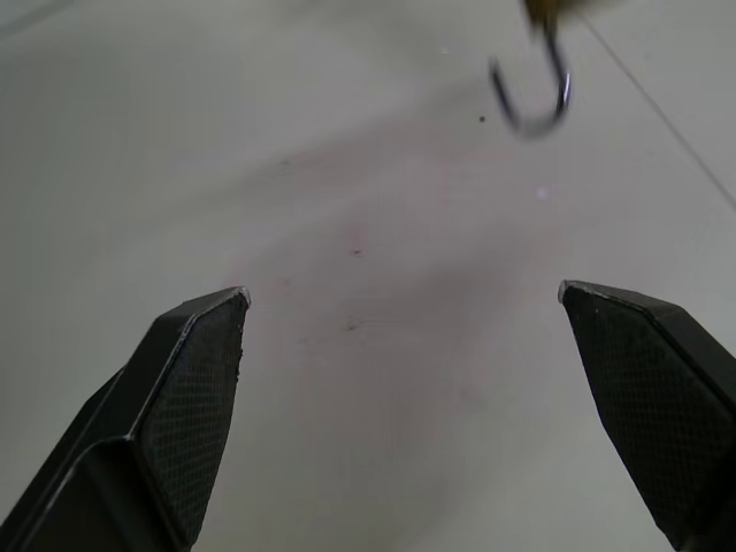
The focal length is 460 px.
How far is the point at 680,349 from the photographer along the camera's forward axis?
0.216ft

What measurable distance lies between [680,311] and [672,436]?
0.020 m

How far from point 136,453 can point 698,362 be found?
7.7cm

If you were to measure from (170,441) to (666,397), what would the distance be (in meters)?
0.073

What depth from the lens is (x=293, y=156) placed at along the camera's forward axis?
0.633 feet

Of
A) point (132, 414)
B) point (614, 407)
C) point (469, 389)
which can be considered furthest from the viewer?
point (469, 389)

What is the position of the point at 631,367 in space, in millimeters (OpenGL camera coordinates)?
(45, -15, -75)

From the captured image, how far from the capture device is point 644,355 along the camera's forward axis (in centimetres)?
7.2

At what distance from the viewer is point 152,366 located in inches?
2.54

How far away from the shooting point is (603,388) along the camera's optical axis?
0.083 meters

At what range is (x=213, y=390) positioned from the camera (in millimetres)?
77

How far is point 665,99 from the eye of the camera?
0.226 m

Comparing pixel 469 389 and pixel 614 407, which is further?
pixel 469 389

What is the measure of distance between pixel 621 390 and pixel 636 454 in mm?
11

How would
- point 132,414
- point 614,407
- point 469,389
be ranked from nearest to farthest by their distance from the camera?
point 132,414 < point 614,407 < point 469,389

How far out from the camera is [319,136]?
0.648 feet

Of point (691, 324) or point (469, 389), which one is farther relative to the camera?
point (469, 389)

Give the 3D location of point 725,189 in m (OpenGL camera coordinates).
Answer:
(0.175, 0.042, -0.214)

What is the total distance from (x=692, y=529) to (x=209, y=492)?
2.84 inches

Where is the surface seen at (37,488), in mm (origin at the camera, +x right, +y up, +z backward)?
(-38, -25, -52)

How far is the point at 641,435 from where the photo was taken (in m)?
0.072

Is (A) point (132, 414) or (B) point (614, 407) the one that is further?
(B) point (614, 407)
